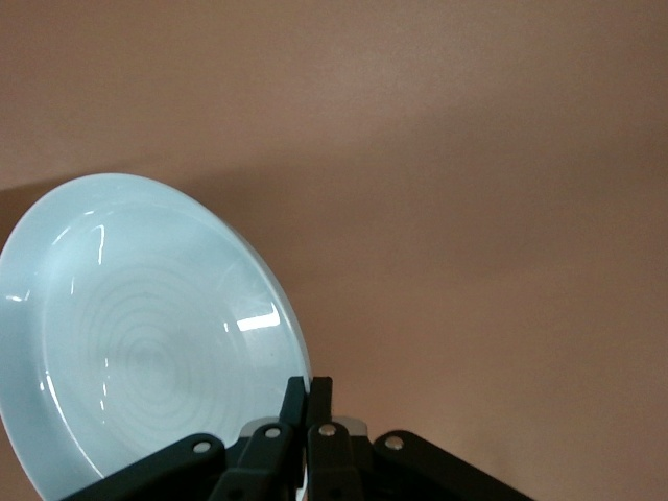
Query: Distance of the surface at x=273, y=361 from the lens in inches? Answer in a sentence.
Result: The depth is 6.1 inches.
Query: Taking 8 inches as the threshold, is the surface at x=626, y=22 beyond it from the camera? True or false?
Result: True.
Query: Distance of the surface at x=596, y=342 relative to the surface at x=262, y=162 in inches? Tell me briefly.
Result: Roughly 18.5 inches.
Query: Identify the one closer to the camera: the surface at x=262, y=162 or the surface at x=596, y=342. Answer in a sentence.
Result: The nearer one is the surface at x=262, y=162.
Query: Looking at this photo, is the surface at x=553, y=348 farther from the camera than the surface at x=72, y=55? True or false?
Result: True.
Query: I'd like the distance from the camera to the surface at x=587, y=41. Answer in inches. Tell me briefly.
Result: Close to 16.0 inches.
